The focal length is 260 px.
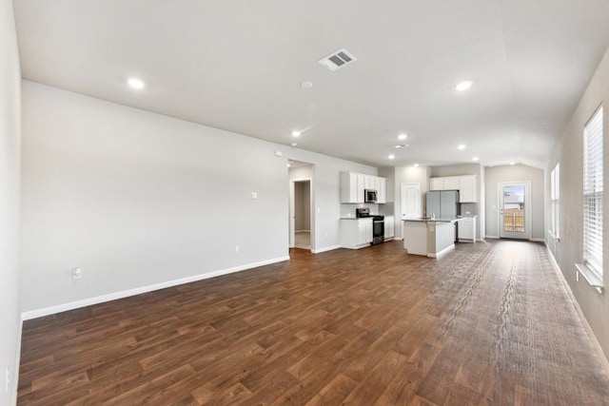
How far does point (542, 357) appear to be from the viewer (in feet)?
7.23

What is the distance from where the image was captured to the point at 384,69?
2.67 m

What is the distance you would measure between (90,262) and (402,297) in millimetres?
4179

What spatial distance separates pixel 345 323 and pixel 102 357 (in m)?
2.27

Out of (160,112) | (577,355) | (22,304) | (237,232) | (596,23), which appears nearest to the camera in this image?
(596,23)

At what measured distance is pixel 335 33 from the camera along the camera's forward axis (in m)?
2.10

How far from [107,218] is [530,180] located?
472 inches

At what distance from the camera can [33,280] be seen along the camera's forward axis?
2.99 m

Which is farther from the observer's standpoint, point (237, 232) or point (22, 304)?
point (237, 232)

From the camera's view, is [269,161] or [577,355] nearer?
[577,355]

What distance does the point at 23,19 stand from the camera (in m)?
1.98

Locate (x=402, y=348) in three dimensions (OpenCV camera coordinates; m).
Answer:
(0.89, 1.31, 2.33)

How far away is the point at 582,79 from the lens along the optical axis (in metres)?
2.56

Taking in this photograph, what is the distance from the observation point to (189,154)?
14.3ft

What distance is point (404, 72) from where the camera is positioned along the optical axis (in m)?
2.72

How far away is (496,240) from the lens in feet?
30.3

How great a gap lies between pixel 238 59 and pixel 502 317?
402 centimetres

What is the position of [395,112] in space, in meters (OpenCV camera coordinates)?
(1.38, -1.37, 3.93)

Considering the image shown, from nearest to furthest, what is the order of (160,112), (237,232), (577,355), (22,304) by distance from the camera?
(577,355), (22,304), (160,112), (237,232)

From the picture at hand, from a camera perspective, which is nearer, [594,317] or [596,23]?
[596,23]

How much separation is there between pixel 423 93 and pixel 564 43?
4.33 feet

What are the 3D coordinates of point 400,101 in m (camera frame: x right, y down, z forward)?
(1.29, -1.37, 3.48)

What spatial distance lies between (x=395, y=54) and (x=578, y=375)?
9.84 feet
